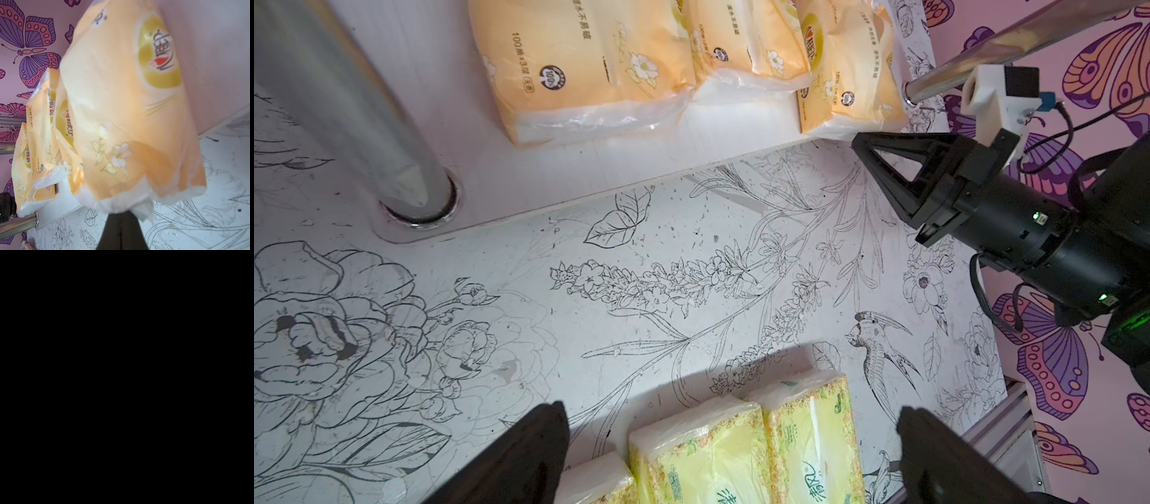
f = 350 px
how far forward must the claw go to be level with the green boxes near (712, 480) 3.3 inches or so.
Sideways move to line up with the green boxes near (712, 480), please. That's 0.6 inches left.
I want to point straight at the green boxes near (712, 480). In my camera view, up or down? Down.
